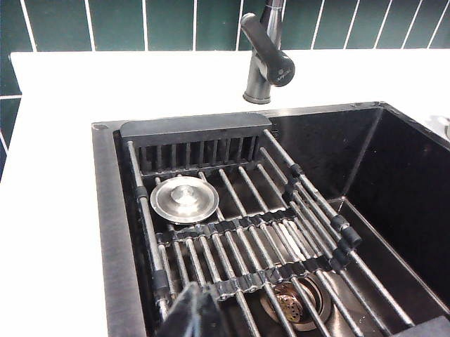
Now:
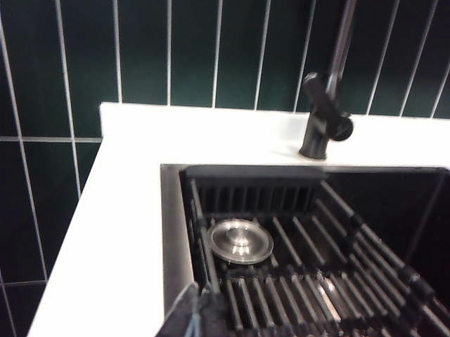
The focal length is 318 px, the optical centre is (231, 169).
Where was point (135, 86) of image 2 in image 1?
[49, 30]
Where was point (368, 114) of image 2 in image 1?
[313, 48]
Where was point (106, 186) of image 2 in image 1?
[30, 158]
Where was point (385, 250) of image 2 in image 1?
[320, 200]
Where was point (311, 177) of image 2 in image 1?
[254, 125]
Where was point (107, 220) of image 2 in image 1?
[35, 202]
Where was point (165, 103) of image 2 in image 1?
[89, 49]
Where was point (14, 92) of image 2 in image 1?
out of view
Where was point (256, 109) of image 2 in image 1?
[195, 49]
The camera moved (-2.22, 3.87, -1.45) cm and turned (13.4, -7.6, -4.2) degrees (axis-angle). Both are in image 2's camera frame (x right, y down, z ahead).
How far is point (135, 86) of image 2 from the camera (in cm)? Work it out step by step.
In image 1: (49, 30)
Lens distortion: small
Without the rotation = (49, 30) rotated by (-13.4, 7.6, 4.2) degrees = (118, 108)
Parallax in y = 108 - 86 = 22 px
Pixels from centre = 108 - 169 = -61 px
Depth = (focal length · move down - pixels from centre · move ahead) / parallax = (318 · 3.87 - (-61) · (-1.45)) / 22 = (1230.66 - 88.45) / 22 = 1142.21 / 22 = 51.9 cm
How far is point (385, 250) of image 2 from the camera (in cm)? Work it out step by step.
In image 1: (320, 200)
Lens distortion: small
Without the rotation = (320, 200) rotated by (-13.4, 7.6, 4.2) degrees = (369, 291)
Parallax in y = 291 - 250 = 41 px
Pixels from centre = 291 - 169 = 122 px
Depth = (focal length · move down - pixels from centre · move ahead) / parallax = (318 · 3.87 - 122 · (-1.45)) / 41 = (1230.66 - (-176.9)) / 41 = 1407.56 / 41 = 34.3 cm
